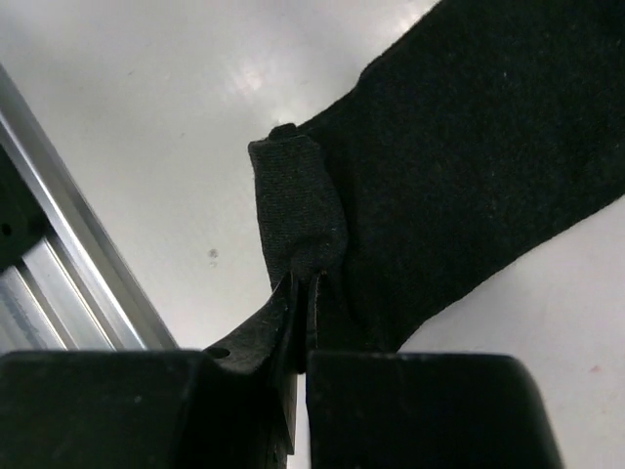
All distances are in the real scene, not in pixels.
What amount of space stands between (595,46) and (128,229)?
20.3cm

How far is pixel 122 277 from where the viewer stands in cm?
19.4

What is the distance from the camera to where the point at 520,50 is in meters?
0.127

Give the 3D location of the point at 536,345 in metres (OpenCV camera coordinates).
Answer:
(0.084, 0.044, 0.147)

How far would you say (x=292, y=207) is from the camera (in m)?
0.142

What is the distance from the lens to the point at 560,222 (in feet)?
0.440

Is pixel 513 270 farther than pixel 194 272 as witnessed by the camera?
No

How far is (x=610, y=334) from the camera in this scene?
140 millimetres

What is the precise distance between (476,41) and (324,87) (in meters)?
0.057

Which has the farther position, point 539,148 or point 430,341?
point 430,341

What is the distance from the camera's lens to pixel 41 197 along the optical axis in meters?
0.196

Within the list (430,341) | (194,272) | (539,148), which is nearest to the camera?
(539,148)

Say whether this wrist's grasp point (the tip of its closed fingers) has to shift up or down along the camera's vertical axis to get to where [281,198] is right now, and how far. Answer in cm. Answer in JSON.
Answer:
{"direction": "up", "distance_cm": 3.1}

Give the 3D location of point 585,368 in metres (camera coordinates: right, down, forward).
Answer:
(0.101, 0.052, 0.144)

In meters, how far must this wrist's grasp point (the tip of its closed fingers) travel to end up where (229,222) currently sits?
0.049

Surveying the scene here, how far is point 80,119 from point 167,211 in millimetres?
63

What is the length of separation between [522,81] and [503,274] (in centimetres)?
6.9

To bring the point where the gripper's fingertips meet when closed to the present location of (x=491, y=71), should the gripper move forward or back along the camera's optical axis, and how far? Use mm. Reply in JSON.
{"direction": "back", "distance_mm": 19}

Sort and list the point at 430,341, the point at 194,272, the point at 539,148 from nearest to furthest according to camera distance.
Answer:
the point at 539,148
the point at 430,341
the point at 194,272

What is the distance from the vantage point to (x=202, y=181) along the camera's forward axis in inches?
6.80

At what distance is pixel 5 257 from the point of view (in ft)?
0.652

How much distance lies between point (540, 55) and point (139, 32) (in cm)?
16.3

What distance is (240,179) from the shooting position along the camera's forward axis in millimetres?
168

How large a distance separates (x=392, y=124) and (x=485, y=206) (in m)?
0.045

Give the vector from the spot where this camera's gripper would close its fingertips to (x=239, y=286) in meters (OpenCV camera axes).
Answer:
(-0.032, 0.006, 0.027)

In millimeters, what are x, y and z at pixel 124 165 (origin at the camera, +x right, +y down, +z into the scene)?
(-94, -32, 182)
